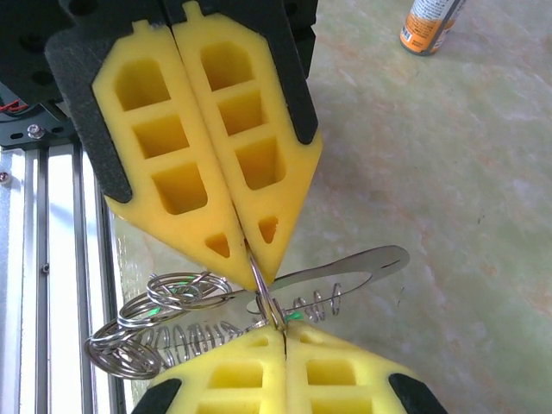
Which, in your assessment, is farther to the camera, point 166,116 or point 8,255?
point 8,255

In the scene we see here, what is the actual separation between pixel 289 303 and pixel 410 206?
0.493ft

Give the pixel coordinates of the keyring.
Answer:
(203, 335)

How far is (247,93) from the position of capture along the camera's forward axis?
0.076m

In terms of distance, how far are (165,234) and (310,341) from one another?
0.043 metres

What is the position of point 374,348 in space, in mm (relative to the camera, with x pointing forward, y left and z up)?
(265, -77, -112)

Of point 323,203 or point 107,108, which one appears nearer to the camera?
point 107,108

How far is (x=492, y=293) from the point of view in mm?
293

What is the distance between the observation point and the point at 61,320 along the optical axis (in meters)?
0.257

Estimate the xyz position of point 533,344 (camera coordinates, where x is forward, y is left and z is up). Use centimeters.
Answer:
(27.8, -21.3, -11.4)

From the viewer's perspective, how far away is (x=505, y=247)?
12.34 inches

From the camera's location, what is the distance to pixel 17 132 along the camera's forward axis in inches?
12.23

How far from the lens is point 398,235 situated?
1.015 feet

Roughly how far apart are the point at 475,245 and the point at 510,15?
37.3 cm

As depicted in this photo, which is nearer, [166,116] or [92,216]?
[166,116]

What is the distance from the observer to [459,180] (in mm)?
341

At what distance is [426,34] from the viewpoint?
38.9 centimetres
